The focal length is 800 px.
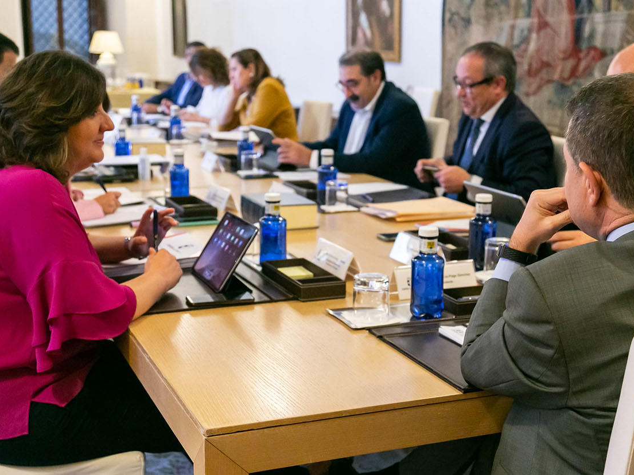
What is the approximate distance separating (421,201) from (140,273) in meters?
1.25

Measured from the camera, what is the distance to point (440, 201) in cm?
297

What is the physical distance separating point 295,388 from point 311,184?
2009mm

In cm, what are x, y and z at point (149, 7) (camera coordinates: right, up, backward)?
(-239, 328, -1153)

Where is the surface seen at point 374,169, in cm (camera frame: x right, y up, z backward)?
(28, 34, -397)

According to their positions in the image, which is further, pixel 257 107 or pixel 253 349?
pixel 257 107

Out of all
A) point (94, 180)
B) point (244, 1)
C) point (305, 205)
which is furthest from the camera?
point (244, 1)

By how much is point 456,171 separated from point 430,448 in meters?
1.85

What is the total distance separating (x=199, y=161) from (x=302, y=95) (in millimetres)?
3951

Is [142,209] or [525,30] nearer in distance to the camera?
[142,209]

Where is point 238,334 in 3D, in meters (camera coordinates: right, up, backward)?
(-0.16, -0.20, -1.64)

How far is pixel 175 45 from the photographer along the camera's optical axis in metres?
11.2

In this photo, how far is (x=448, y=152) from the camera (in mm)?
5878

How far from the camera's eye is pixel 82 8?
1164 cm

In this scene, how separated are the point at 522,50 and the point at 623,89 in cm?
385

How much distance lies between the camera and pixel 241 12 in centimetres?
949

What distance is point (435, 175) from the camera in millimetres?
3308

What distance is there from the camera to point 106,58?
35.4 ft

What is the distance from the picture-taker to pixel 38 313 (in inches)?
60.6

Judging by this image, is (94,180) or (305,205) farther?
(94,180)

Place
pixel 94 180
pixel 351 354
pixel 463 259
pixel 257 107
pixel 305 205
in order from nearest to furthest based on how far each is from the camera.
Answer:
pixel 351 354 → pixel 463 259 → pixel 305 205 → pixel 94 180 → pixel 257 107

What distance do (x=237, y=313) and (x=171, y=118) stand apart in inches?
150

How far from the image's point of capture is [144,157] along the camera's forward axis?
3.66 m
